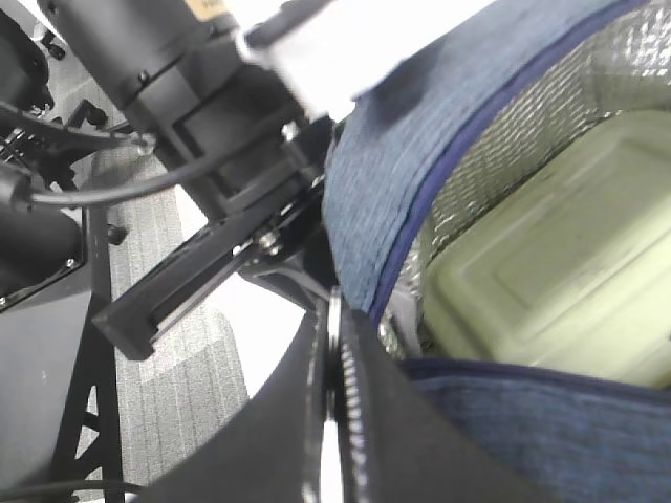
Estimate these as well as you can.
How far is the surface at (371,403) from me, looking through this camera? 79 millimetres
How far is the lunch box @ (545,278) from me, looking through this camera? 221 millimetres
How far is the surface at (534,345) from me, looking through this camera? 211 millimetres
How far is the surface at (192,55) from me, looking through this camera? 187 millimetres
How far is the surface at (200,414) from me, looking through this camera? 1229 millimetres
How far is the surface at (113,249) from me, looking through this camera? 1687 millimetres
